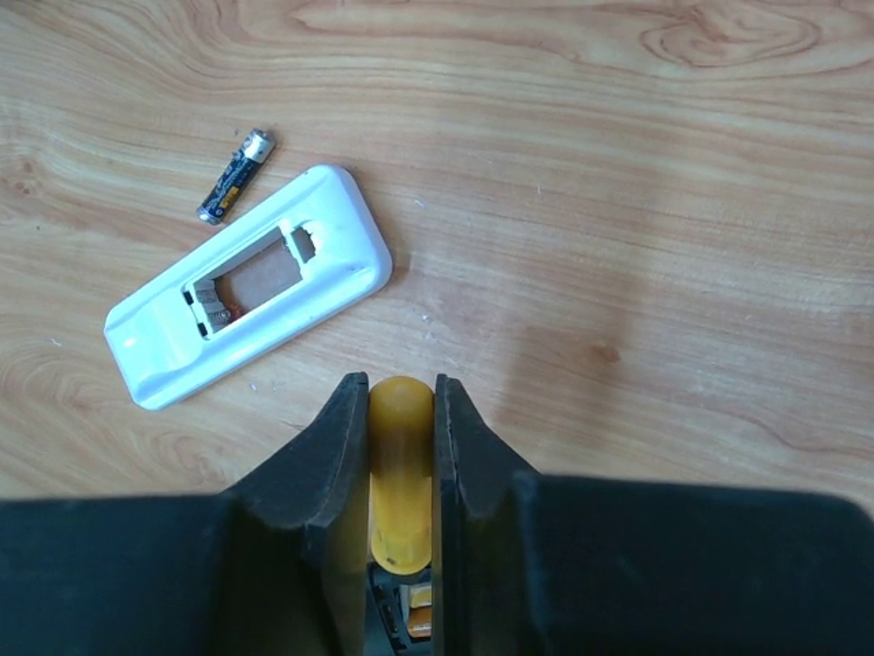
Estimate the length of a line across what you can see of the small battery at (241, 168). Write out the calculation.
Physical size ≈ 4.4 cm
Endpoints: (204, 221), (266, 133)
Size in pixels = sqrt((266 - 204)^2 + (221 - 133)^2) = 108 px
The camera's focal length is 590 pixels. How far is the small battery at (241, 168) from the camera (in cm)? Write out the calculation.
Depth = focal length * physical size / size in pixels = 590 * 4.4 / 108 = 24.0 cm
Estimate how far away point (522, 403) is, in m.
0.20
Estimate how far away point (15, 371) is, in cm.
30.1
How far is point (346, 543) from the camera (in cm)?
7.9
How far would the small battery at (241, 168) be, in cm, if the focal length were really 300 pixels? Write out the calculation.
Depth = focal length * physical size / size in pixels = 300 * 4.4 / 108 = 12.2 cm
